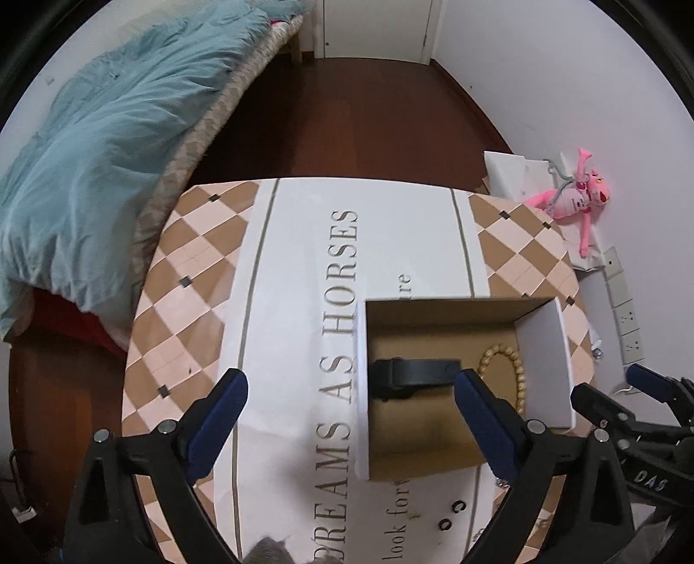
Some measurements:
Q1. Estimate the distance from the camera to pixel 553,305.
A1. Roughly 0.185 m

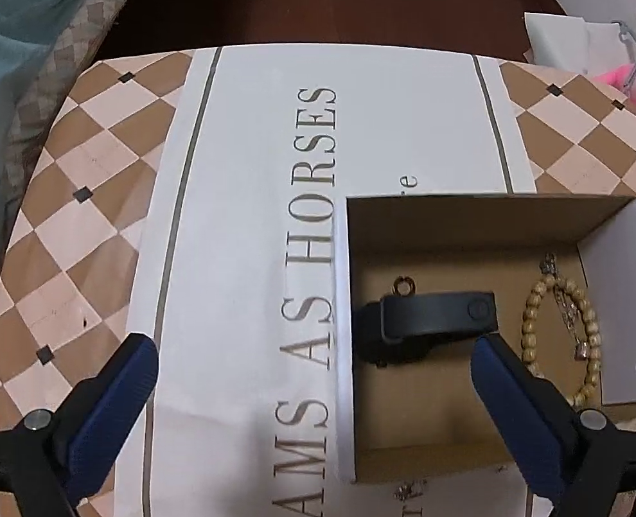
Q2. Estimate the distance from the camera to pixel 371,347.
A2. Roughly 0.193 m

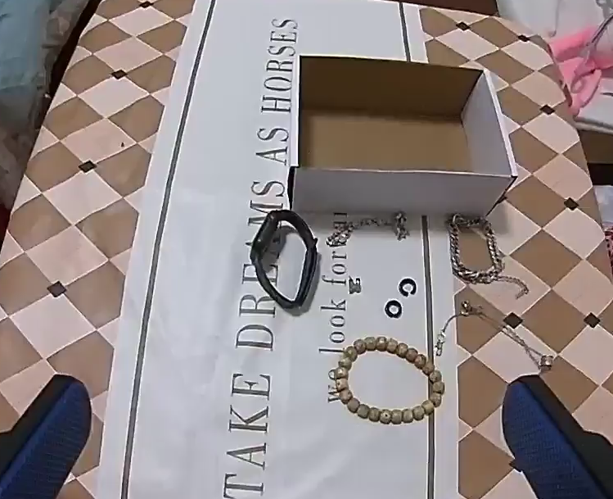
Q3. Estimate the distance from the camera to pixel 605,102.
A3. Roughly 0.861 m

